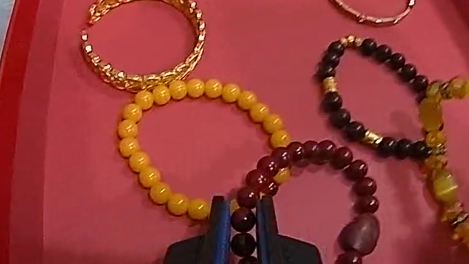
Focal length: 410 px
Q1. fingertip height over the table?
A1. Roughly 1.8 cm.

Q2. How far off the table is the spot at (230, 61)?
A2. Roughly 0.0 cm.

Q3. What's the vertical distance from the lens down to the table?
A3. Roughly 14.5 cm.

